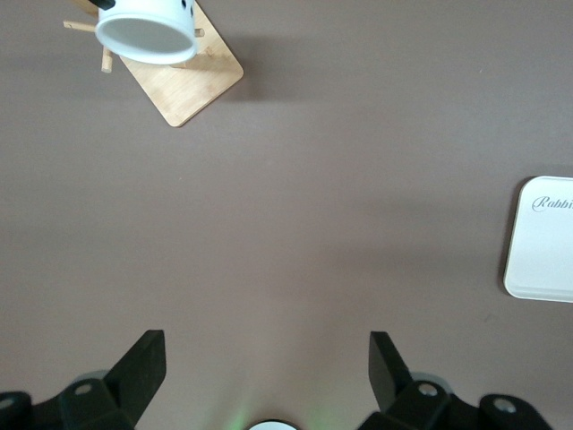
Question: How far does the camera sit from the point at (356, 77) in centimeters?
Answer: 58.2

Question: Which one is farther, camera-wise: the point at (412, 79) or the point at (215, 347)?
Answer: point at (215, 347)

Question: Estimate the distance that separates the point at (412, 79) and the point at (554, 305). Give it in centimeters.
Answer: 48.4

